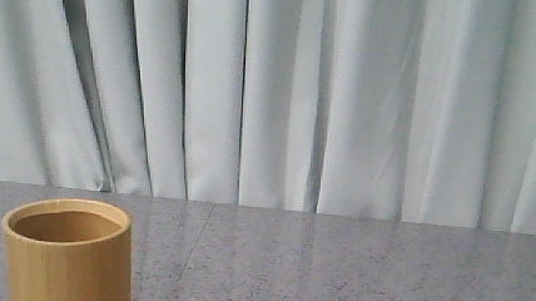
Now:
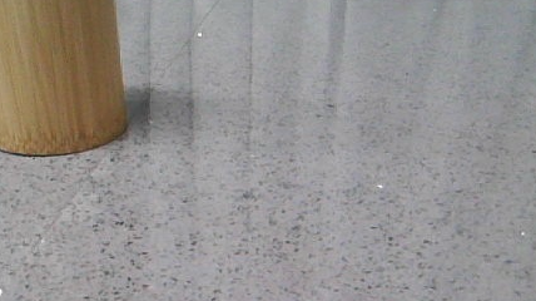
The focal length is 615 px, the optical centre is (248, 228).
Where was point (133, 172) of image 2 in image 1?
out of view
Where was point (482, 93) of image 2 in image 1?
out of view
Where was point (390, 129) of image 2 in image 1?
out of view
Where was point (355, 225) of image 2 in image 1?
out of view
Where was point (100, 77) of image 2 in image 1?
out of view
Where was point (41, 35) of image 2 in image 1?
out of view
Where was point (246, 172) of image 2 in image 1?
out of view
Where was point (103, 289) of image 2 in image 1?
out of view
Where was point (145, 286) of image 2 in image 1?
out of view
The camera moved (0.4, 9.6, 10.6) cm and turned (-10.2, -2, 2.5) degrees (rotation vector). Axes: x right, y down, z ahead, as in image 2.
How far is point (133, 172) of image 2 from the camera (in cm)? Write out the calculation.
Match in image 1: out of view, so can't triangulate
Depth ≈ 32.1 cm
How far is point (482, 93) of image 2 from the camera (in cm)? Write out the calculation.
Match in image 1: out of view, so can't triangulate
Depth ≈ 42.9 cm
